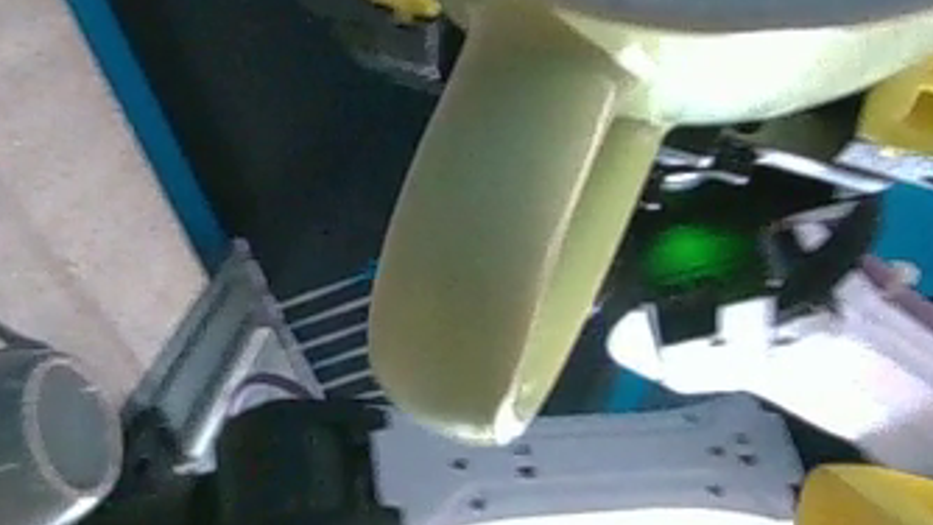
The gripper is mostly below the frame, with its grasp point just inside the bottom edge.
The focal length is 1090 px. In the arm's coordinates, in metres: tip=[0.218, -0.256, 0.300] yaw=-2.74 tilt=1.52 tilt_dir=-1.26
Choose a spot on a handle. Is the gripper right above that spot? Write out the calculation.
Handle: at (507, 222)
Spot straight below the gripper: (338, 520)
Error right in the image ~ -0.017 m, ignoring height (the point only appears right of the landing spot because of the viewpoint)
Error up in the image ~ 0.009 m
Image right, in the arm's axes = (cos(yaw), sin(yaw)) = (cos(-2.74), sin(-2.74)) = (-0.920, -0.391)
Image up, in the arm's axes = (-sin(yaw), cos(yaw)) = (0.391, -0.920)
Move = error right * image right + error up * image up = -0.017 * (-0.920, -0.391) + 0.009 * (0.391, -0.920) = (0.019, -0.002) m
New position = tip + move = (0.218, -0.256) + (0.019, -0.002) = (0.237, -0.258) m
Distance to move = sqrt(0.019**2 + (-0.002)**2) = 0.019 m
Lined up (within 0.02 m)? 0.019 < 0.02, so yes
